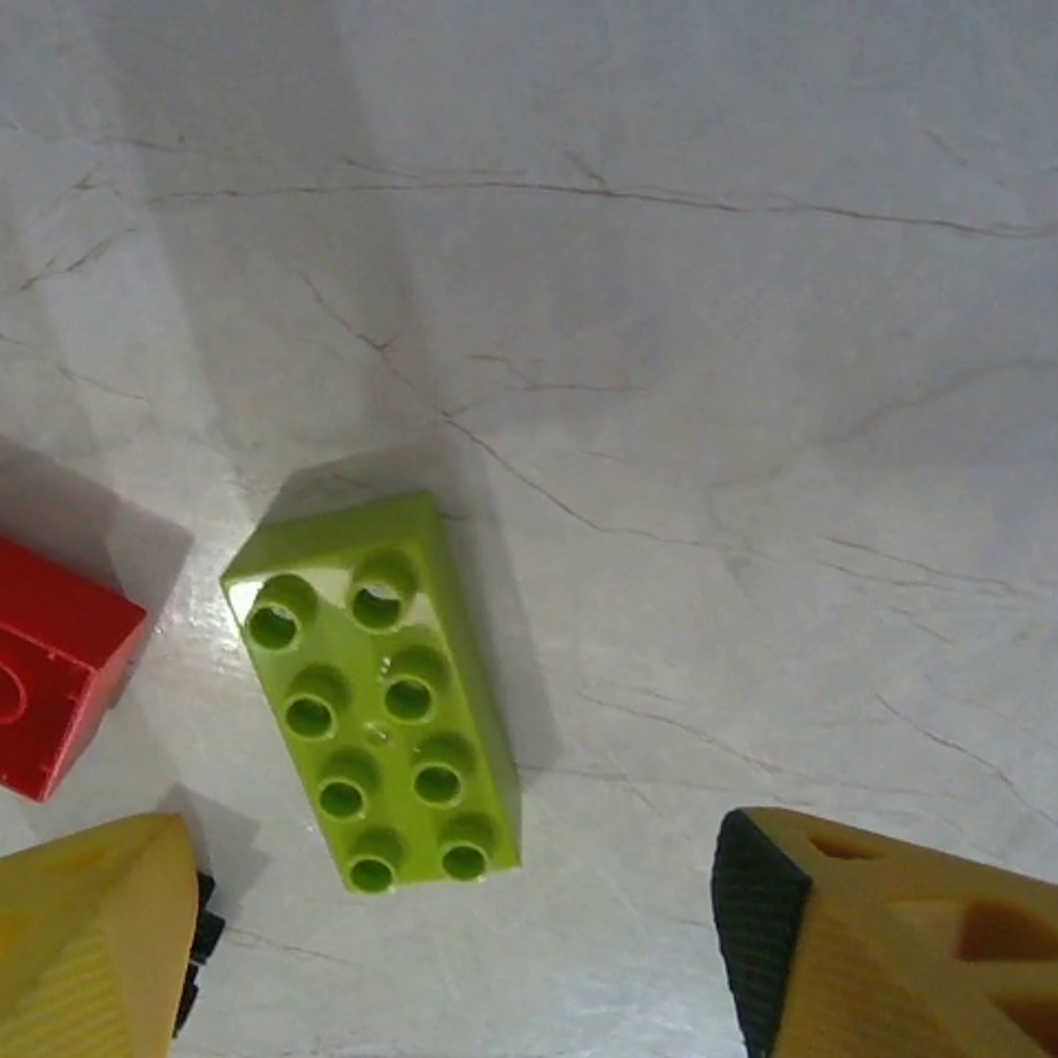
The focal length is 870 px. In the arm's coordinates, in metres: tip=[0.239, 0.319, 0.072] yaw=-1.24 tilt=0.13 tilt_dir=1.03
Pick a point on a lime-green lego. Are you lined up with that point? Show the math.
Lime-green lego: at (347, 600)
Going straight down, the gripper lands at: (478, 650)
Gap right in the image ≈ -0.019 m
Gap up in the image ≈ 0.013 m
Image right, in the arm's axes = (cos(yaw), sin(yaw)) = (cos(-1.24), sin(-1.24)) = (0.325, -0.946)
Image up, in the arm's axes = (-sin(yaw), cos(yaw)) = (0.946, 0.325)
Move = gap right * image right + gap up * image up = -0.019 * (0.325, -0.946) + 0.013 * (0.946, 0.325) = (0.006, 0.022) m
Target = tip + move = (0.239, 0.319) + (0.006, 0.022) = (0.245, 0.341) m
Distance to move = sqrt(0.006^2 + 0.022^2) = 0.023 m
Lined up (within 0.02 m)? 0.023 >= 0.02, so no
